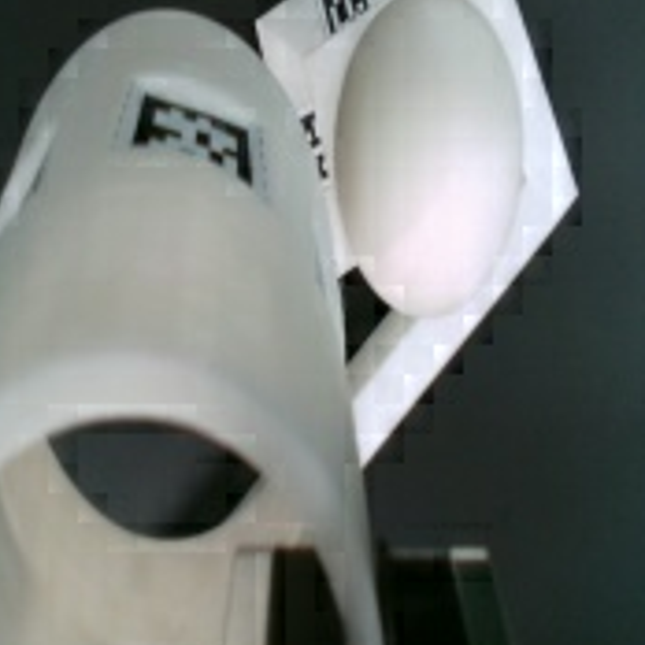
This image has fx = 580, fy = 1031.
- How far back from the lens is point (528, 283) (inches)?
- Close to 13.2 in.
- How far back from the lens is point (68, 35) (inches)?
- Close to 11.3 in.
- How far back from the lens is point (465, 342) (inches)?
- Close to 13.3 in.
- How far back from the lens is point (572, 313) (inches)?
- Close to 13.4 in.
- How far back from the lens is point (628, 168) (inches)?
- Close to 13.1 in.
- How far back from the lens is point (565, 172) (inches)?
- Close to 11.7 in.
